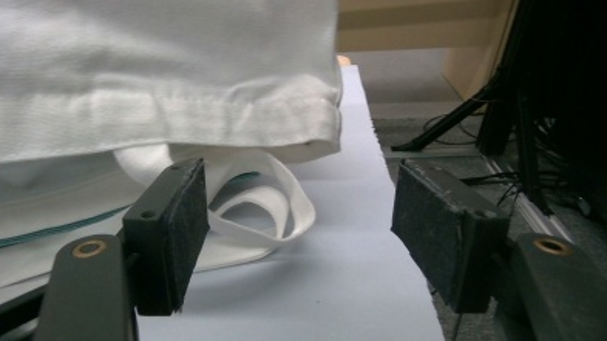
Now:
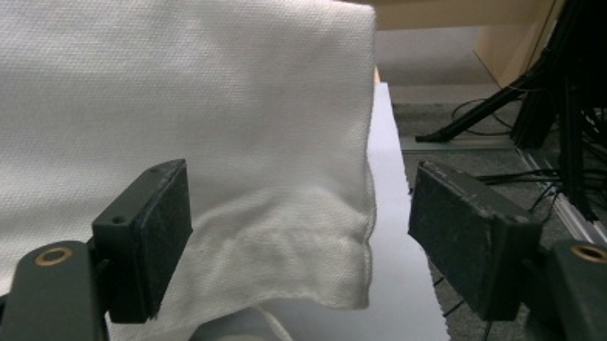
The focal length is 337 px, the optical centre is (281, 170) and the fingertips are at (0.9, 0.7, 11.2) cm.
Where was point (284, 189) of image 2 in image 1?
[284, 75]
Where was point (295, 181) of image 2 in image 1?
[291, 70]
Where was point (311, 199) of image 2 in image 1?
[302, 80]
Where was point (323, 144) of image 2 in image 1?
[309, 45]
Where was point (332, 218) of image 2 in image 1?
[315, 90]
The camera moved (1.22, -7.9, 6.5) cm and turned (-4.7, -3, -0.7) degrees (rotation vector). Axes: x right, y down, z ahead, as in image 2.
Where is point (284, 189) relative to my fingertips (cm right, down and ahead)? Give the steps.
Same point in image 1: (284, 75)
Lens distortion: small
With the camera's turn undone = (284, 75) rotated by (4.7, 3, 0.7) degrees = (303, 44)
Disparity in y = 44 - 189 = -145 px
Pixels from centre = 44 - 170 = -126 px
Depth = (focal length × move down - pixels from centre × move ahead) / disparity = (337 × (-7.9) - (-126) × 6.5) / (-145) = (-2662.3 - (-819)) / (-145) = -1843.3 / (-145) = 12.7 cm
Right of the camera = (x - centre x) × depth / focal length = (284 - 281) × 12.7 / 337 = 0.1 cm
Down from the camera = (y - centre y) × depth / focal length = (189 - 170) × 12.7 / 337 = 0.7 cm
From the fingertips = (right, down, depth) - fingertips = (0.1, 0.7, 12.7) - (0.9, 0.7, 11.2) = (-0.8, 0.0, 1.5) cm
If I closed now, would that point be between the fingertips? maybe
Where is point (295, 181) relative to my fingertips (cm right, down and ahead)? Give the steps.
Same point in image 1: (291, 70)
Lens distortion: small
With the camera's turn undone = (291, 70) rotated by (4.7, 3, 0.7) degrees = (311, 39)
Disparity in y = 39 - 181 = -142 px
Pixels from centre = 39 - 170 = -131 px
Depth = (focal length × move down - pixels from centre × move ahead) / disparity = (337 × (-7.9) - (-131) × 6.5) / (-142) = (-2662.3 - (-851.5)) / (-142) = -1810.8 / (-142) = 12.8 cm
Right of the camera = (x - centre x) × depth / focal length = (295 - 281) × 12.8 / 337 = 0.5 cm
Down from the camera = (y - centre y) × depth / focal length = (181 - 170) × 12.8 / 337 = 0.4 cm
From the fingertips = (right, down, depth) - fingertips = (0.5, 0.4, 12.8) - (0.9, 0.7, 11.2) = (-0.4, -0.3, 1.6) cm
If I closed now, would that point be between the fingertips? maybe
